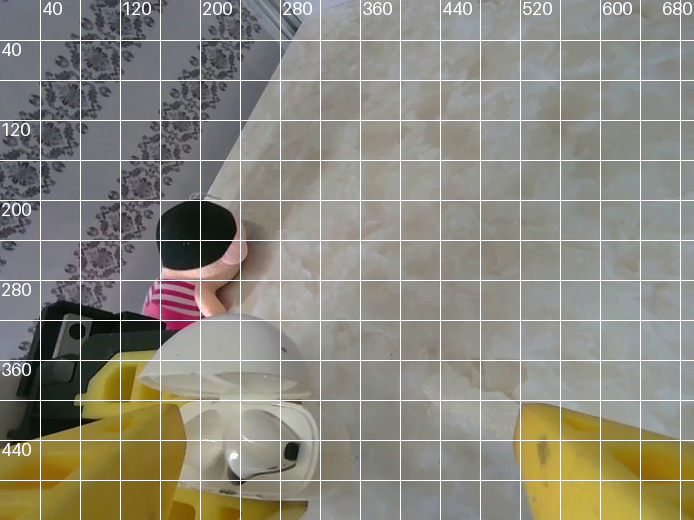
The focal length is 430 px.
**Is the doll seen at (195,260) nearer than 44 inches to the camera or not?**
Yes.

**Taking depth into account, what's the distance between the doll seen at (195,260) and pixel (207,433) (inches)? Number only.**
15.1

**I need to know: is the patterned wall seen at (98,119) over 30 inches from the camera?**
No.

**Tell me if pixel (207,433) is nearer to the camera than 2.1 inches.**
No.

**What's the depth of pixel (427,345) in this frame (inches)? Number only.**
13.0

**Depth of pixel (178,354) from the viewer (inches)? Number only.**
3.9

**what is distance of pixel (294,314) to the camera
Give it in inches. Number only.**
17.0

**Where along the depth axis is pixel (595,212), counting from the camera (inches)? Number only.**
11.6

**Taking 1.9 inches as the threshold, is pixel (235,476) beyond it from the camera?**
Yes.

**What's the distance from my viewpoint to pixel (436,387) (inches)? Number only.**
12.3

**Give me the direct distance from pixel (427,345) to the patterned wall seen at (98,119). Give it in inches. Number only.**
21.5

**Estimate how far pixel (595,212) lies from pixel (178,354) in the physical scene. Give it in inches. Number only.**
11.6

